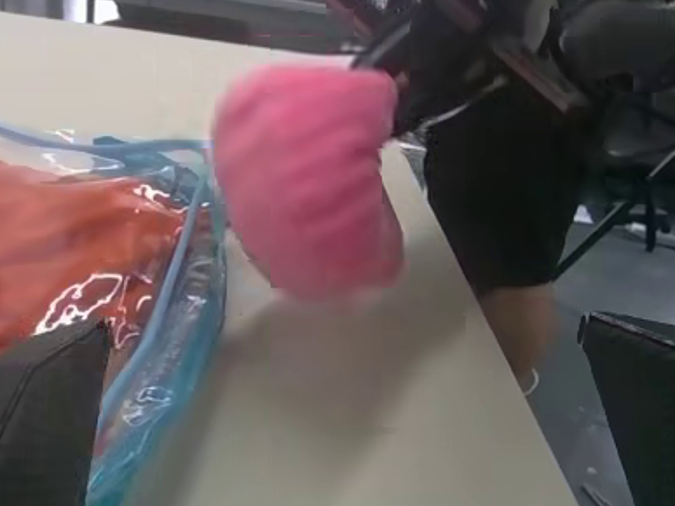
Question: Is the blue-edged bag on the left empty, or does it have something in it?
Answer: It has something orange-red in it.

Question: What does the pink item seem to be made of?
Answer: It seems to be made of soft, fuzzy fabric.

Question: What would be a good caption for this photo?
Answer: A blurry pink item is held above a pale table, beside a shiny see-through bag with blue edging.

Question: Say whether the surface at (201, 313) sits closer to the lens than the surface at (628, 440) does. (Y/N)
Answer: N

Question: Need the closer of the surface at (262, 159) and the surface at (180, 199) to the camera.
Answer: The surface at (262, 159)

Question: Distance of the surface at (46, 225) from the lens? Round it.
Answer: Around 24 centimetres

Question: depth from camera for the spot located at (309, 173)
Round it.
Answer: Around 22 centimetres

